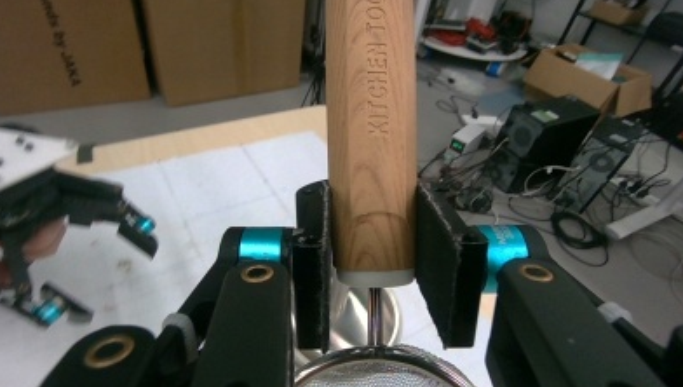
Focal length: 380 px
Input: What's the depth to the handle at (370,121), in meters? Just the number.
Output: 0.092
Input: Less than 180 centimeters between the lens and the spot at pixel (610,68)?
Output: No.
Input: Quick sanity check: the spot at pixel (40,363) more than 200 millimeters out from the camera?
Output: Yes.
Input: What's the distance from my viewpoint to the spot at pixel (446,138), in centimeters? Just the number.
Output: 206.7
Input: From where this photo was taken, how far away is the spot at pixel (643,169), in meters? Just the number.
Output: 2.101
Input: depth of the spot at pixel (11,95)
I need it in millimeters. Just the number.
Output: 1573
